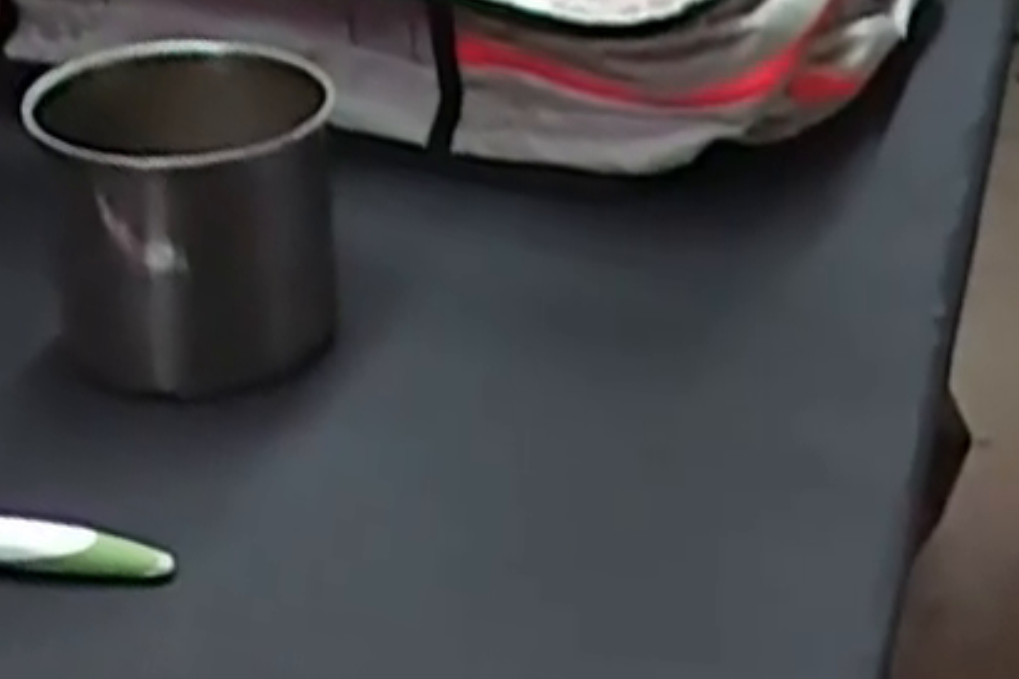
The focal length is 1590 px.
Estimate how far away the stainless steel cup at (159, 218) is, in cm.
57.4
